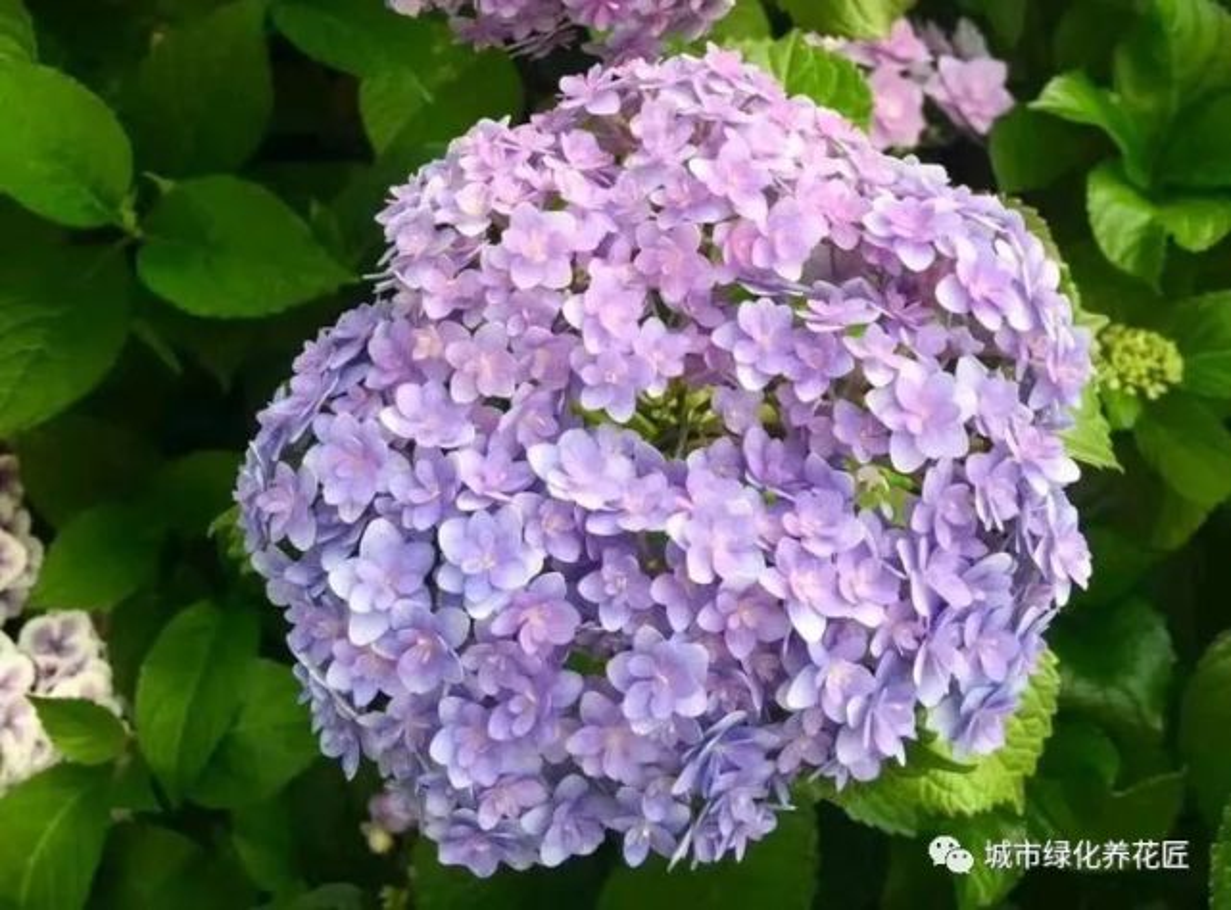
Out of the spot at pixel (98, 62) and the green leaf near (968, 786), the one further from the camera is the spot at pixel (98, 62).
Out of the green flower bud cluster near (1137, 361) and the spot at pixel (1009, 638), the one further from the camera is the green flower bud cluster near (1137, 361).
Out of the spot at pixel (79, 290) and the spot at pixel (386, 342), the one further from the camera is the spot at pixel (79, 290).
